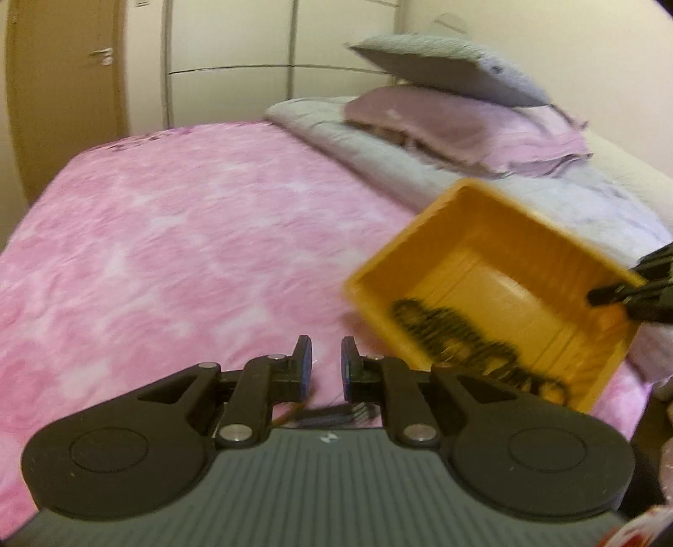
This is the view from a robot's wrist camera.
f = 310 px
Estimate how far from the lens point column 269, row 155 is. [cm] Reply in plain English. Point column 269, row 155 sits 83.0 cm from the camera.
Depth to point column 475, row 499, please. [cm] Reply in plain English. Point column 475, row 499 lies at roughly 3.8 cm from the camera.
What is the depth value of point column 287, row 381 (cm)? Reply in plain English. The photo places point column 287, row 381 at a depth of 9.2 cm.
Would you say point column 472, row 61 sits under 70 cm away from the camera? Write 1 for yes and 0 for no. 1
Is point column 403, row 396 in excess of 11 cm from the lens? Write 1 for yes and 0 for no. 0
